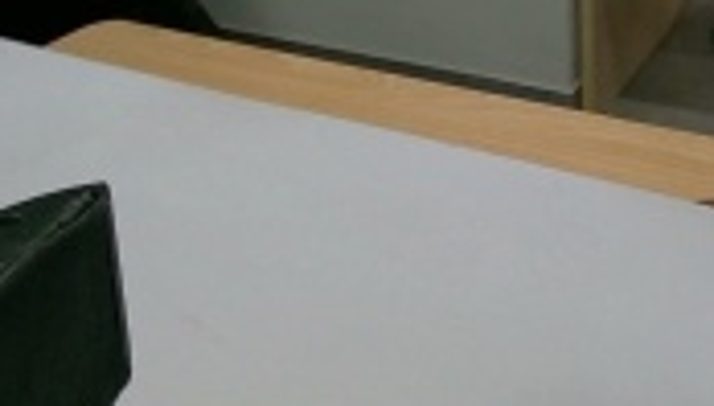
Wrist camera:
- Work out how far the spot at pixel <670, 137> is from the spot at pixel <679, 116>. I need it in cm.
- Roughly 125.1 centimetres
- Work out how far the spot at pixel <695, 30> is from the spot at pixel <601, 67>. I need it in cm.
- Roughly 46.9 centimetres
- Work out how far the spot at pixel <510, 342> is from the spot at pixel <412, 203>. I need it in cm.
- Roughly 11.4 centimetres
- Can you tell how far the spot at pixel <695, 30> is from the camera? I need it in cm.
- Roughly 195.8 centimetres
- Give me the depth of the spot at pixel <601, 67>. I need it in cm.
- Roughly 163.9 centimetres
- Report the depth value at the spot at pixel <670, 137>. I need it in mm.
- Roughly 504 millimetres
